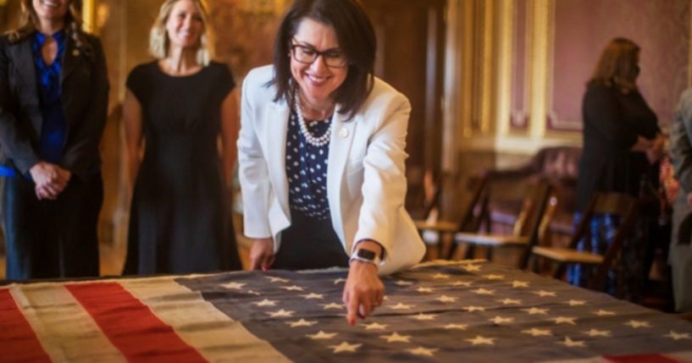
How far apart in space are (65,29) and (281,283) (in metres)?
1.82

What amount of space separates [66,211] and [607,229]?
10.0 feet

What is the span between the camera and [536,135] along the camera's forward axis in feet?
29.4

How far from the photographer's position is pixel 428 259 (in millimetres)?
7699

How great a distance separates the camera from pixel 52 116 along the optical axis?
13.1 feet

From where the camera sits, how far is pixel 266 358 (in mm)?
1947

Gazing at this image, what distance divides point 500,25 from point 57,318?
25.2 ft

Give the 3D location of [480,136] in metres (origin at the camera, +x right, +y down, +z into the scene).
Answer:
(1.26, -0.42, 9.74)

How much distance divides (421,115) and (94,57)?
237 inches

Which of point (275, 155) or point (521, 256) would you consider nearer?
point (275, 155)

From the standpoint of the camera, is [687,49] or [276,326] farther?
[687,49]

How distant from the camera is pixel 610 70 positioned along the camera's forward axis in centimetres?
585

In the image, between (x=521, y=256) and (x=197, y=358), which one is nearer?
(x=197, y=358)

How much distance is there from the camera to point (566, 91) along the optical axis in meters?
8.54

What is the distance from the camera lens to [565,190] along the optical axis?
7.65 m

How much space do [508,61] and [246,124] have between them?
22.2ft

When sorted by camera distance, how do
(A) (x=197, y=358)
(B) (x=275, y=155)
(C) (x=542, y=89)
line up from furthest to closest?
(C) (x=542, y=89) → (B) (x=275, y=155) → (A) (x=197, y=358)

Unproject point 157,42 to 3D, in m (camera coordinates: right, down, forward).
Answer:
(-0.79, -0.59, 4.39)

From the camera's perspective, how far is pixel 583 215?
19.0 feet

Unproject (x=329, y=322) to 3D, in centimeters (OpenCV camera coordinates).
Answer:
(-4, 31, 225)

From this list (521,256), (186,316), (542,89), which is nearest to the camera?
(186,316)

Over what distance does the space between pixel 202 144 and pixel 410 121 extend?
5.52 metres

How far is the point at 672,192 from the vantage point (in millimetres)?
6008
